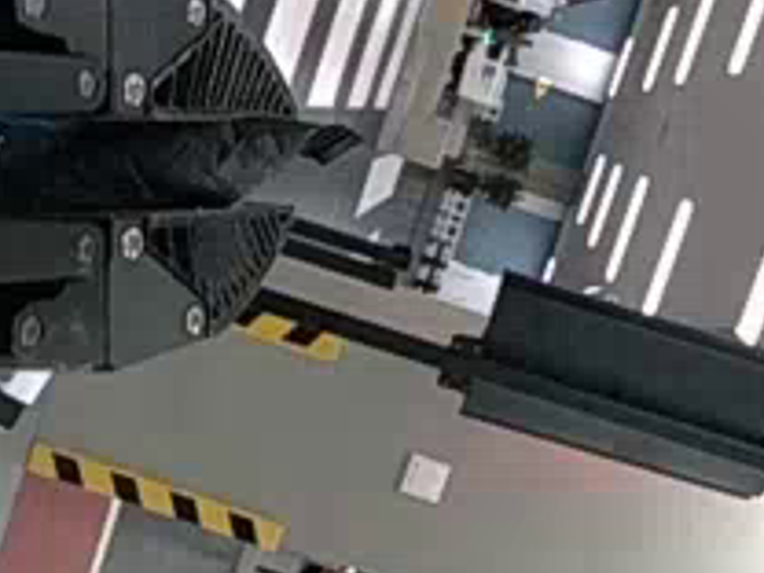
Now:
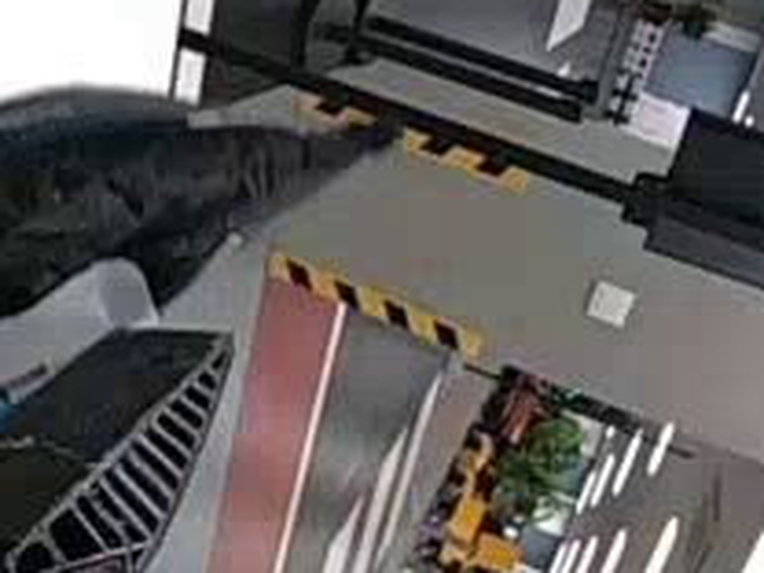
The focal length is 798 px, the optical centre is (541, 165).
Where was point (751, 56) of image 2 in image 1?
[556, 224]
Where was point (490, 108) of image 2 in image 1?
[299, 274]
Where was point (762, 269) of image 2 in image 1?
[577, 428]
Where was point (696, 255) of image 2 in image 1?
[513, 417]
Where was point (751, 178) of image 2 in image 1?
[563, 336]
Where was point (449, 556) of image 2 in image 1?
out of view
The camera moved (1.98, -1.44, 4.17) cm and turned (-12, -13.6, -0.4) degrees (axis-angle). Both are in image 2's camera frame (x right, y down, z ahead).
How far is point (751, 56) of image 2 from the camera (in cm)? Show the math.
Same point in image 1: (556, 224)
Lens distortion: small
Corrected for the turn = (556, 224) rotated by (12, 13.6, 0.4) degrees = (752, 55)
Disparity in x = 752 - 751 = 1 px, too small to triangulate
Depth ≈ 1312.5 cm
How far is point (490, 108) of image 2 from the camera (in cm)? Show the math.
Same point in image 1: (299, 274)
Lens distortion: small
Corrected for the turn = (299, 274) rotated by (12, 13.6, 0.4) degrees = (497, 103)
Disparity in x = 497 - 490 = 7 px, too small to triangulate
Depth ≈ 282.6 cm
